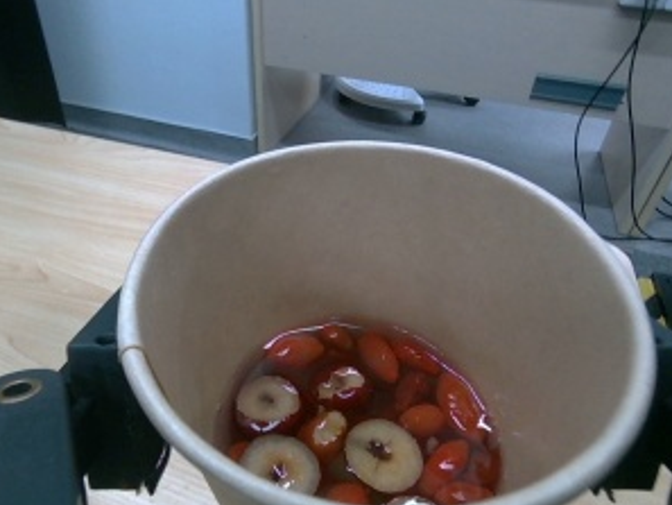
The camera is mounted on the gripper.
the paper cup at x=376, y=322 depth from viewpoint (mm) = 141
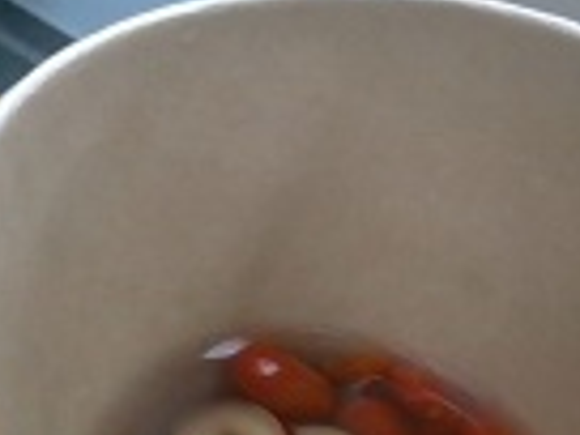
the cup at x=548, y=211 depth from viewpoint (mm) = 113
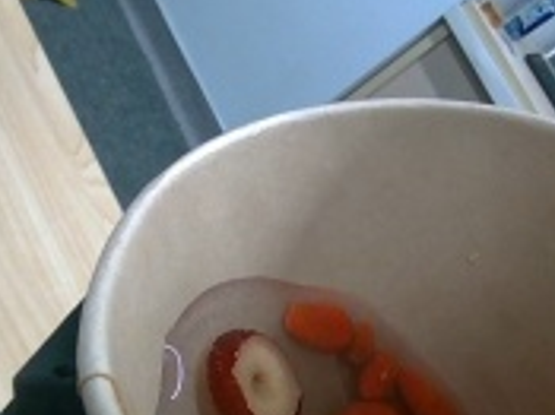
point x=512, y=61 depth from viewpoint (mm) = 1394
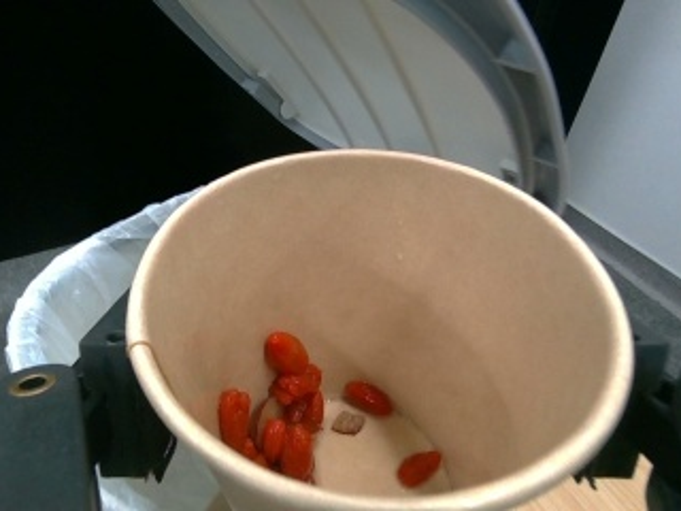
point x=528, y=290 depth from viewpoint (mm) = 93
